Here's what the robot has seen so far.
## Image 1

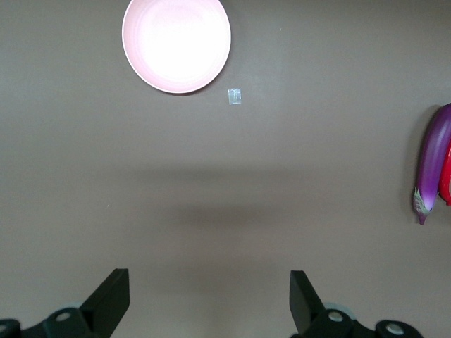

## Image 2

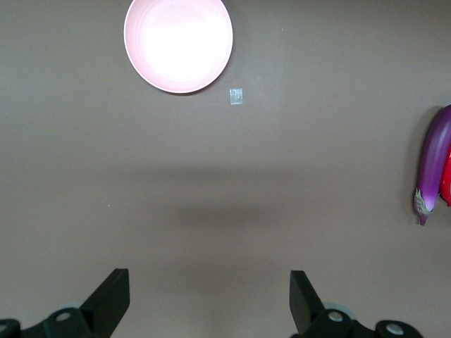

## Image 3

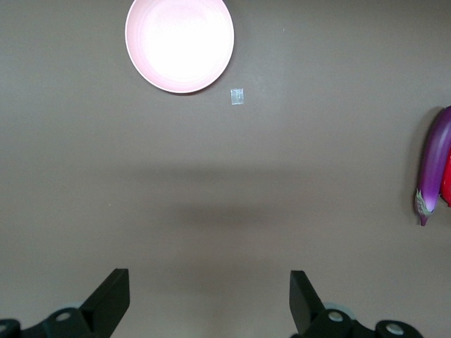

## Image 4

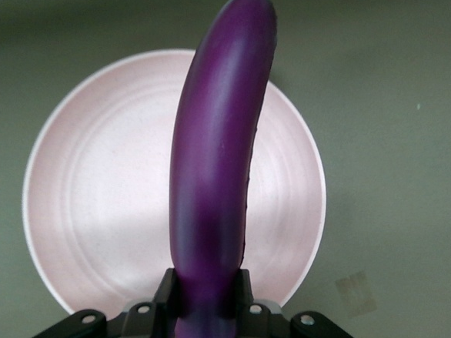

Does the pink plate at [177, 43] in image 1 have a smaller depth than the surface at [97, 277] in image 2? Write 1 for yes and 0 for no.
1
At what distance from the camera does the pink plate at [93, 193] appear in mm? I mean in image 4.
213 mm.
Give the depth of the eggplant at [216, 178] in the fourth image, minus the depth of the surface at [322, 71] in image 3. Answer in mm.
-418 mm.
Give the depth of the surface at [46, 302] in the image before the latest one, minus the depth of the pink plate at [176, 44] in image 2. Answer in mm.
104 mm.
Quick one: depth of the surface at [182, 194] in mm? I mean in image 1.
573 mm.
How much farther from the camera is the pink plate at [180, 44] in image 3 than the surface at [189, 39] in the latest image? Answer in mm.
278 mm.
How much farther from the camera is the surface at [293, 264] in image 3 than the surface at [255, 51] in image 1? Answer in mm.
82 mm.
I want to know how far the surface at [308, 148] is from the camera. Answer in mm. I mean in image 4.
202 mm.
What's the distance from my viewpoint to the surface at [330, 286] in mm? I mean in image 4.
212 mm.
